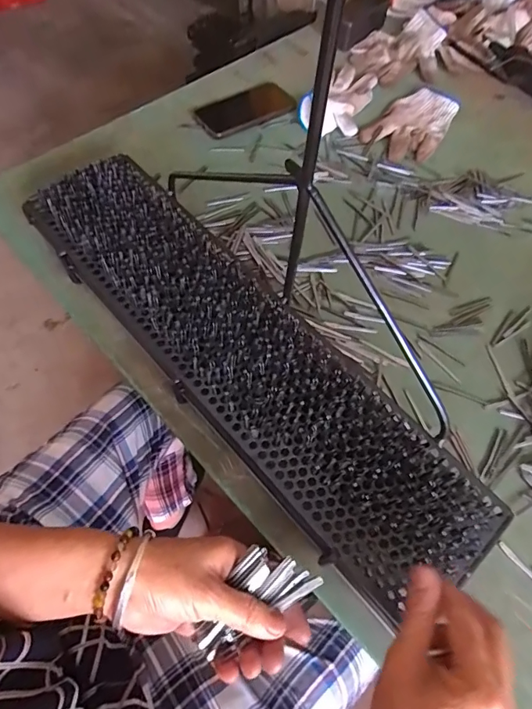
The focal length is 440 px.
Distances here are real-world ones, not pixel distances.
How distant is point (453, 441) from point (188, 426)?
0.289 m

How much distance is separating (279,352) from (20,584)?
0.273 meters

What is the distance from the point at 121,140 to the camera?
2.341 ft

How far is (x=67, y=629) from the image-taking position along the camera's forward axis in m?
0.362

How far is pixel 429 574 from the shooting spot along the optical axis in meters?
0.298

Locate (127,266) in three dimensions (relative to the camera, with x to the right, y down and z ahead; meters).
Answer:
(-0.150, -0.095, 0.477)

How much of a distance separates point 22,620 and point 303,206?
359 mm

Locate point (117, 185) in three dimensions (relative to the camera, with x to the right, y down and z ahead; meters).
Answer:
(-0.177, -0.201, 0.528)

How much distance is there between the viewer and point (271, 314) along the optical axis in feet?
1.492

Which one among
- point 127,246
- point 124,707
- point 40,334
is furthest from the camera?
point 40,334

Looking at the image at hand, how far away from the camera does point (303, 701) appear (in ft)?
1.419

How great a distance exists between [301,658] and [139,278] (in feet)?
1.406

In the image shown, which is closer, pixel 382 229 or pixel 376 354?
pixel 376 354

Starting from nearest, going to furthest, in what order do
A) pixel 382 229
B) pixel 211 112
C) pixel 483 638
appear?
pixel 483 638 → pixel 382 229 → pixel 211 112

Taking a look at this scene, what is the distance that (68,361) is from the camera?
1.193 m

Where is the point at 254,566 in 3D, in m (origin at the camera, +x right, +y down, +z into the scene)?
(-0.008, 0.148, 0.308)

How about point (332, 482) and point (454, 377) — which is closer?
point (332, 482)

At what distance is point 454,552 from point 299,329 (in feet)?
0.794

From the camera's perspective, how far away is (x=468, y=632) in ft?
0.894

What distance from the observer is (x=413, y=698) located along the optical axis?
0.258 m

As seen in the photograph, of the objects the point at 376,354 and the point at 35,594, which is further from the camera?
the point at 376,354

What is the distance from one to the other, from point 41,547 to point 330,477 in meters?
0.230

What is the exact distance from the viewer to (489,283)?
1.961ft
